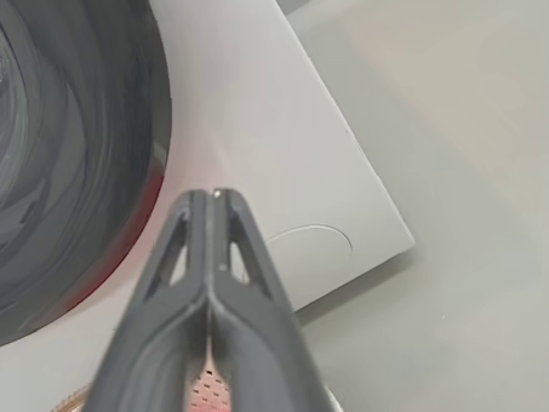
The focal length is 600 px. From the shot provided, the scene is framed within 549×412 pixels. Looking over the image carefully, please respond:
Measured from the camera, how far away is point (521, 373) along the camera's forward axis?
0.510 m

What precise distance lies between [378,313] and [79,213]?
0.321 m

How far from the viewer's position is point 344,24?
1006mm

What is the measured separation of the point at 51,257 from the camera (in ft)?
1.495

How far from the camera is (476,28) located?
0.830 meters

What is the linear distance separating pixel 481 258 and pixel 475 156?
14.0cm

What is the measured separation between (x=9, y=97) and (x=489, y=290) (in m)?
0.449

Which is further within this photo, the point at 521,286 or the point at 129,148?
the point at 521,286

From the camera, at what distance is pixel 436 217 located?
0.656 m

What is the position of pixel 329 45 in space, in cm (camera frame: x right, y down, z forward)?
(9.0, -26.7, 99.4)

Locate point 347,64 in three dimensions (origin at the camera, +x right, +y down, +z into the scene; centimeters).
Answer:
(11.1, -21.8, 92.5)

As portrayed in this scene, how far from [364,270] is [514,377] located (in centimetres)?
16.5

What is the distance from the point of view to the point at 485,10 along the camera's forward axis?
84.8 centimetres

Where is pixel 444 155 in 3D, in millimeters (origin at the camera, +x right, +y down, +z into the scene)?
(196, -59, 707)

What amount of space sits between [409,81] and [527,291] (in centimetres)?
37.2

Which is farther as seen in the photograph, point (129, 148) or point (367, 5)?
point (367, 5)

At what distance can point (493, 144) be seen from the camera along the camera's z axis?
683 millimetres

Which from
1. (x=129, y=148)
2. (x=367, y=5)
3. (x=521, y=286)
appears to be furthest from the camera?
(x=367, y=5)

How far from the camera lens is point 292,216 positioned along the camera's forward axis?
53.7 centimetres

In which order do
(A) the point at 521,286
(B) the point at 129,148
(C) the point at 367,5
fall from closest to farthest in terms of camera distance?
(B) the point at 129,148
(A) the point at 521,286
(C) the point at 367,5

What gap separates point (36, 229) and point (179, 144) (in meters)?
0.128

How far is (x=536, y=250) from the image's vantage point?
576 mm
